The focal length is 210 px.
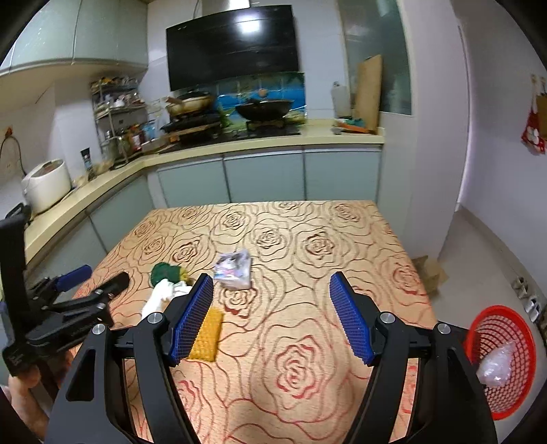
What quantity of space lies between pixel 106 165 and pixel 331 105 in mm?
1466

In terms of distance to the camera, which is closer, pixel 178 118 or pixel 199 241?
pixel 199 241

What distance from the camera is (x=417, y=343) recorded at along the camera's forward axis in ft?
0.199

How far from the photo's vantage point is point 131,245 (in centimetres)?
43.3

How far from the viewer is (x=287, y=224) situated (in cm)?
44.9

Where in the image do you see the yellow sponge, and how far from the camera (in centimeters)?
(207,333), 22.1 centimeters

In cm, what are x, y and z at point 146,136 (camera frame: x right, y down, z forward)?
(-86.0, -60.0, 116.5)

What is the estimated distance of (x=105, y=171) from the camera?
2.898 feet

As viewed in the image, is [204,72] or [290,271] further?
[204,72]

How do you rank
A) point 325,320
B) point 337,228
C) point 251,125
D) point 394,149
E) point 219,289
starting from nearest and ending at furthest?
point 325,320, point 219,289, point 337,228, point 394,149, point 251,125

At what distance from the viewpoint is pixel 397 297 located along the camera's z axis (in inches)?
9.88

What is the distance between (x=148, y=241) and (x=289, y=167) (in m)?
0.681

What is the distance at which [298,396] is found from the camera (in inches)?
6.38

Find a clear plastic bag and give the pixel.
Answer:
(496,367)

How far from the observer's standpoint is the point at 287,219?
468 mm

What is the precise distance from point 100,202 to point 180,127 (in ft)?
1.866

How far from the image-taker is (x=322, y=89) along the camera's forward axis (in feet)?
3.860

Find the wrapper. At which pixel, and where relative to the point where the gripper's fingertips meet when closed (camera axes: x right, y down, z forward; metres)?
(234, 268), offset (-0.056, 0.029, 0.174)

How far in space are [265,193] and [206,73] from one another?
906 millimetres

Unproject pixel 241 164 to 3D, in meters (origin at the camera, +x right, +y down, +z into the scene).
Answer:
(-0.135, -0.272, 0.921)
